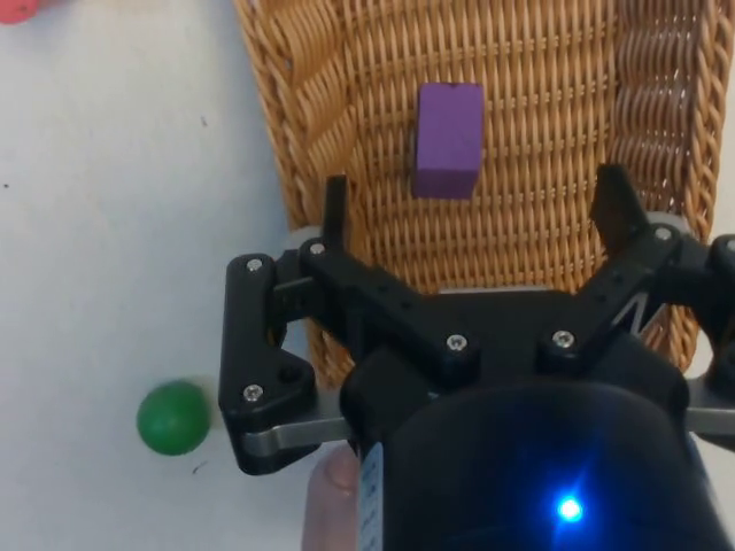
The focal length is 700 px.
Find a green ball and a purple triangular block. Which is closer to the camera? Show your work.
Green ball: pixel (172, 419), depth ~ 41.7 cm
Purple triangular block: pixel (448, 139), depth ~ 32.2 cm
Depths: 32.2 < 41.7
Answer: purple triangular block
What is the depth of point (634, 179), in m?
0.348
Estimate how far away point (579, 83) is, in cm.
33.8
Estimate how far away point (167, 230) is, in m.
0.388
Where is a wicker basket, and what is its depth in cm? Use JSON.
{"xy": [286, 102], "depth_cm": 28.8}
